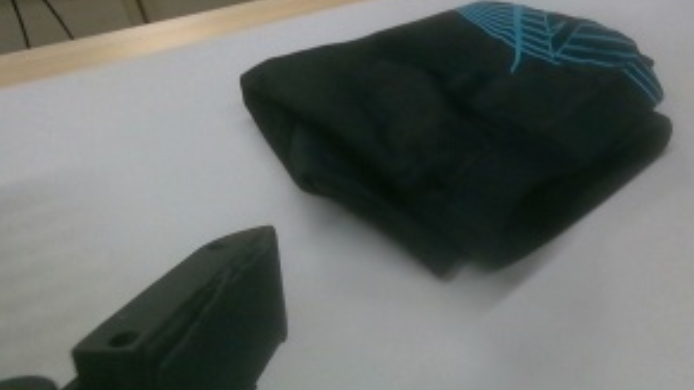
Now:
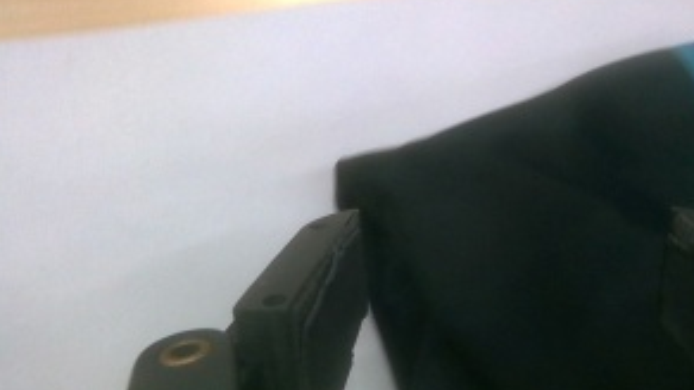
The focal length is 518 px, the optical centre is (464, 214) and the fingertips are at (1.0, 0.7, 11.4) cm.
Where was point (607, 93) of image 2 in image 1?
[404, 28]
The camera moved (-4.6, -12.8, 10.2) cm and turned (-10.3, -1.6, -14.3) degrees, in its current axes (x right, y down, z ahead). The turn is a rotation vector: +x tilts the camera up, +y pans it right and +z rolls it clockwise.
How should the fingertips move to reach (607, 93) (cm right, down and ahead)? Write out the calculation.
Match in image 1: (404, 28)
Lens distortion: small
Without the rotation = (404, 28) rotated by (10.3, 1.6, 14.3) degrees = (478, -93)
Parallax in y = -93 - 93 = -186 px
Pixels from centre = -93 - 214 = -307 px
Depth = (focal length · move down - pixels from centre · move ahead) / parallax = (518 · (-12.8) - (-307) · 10.2) / (-186) = (-6630.4 - (-3131.4)) / (-186) = -3499 / (-186) = 18.8 cm
Right of the camera = (x - centre x) · depth / focal length = (607 - 464) · 18.8 / 518 = 5.2 cm
Down from the camera = (y - centre y) · depth / focal length = (93 - 214) · 18.8 / 518 = -4.4 cm
Offset = (right, down, depth) - fingertips = (5.2, -4.4, 18.8) - (1.0, 0.7, 11.4) = (4.2, -5.1, 7.4) cm
Would closing now pinch that exact spot? no
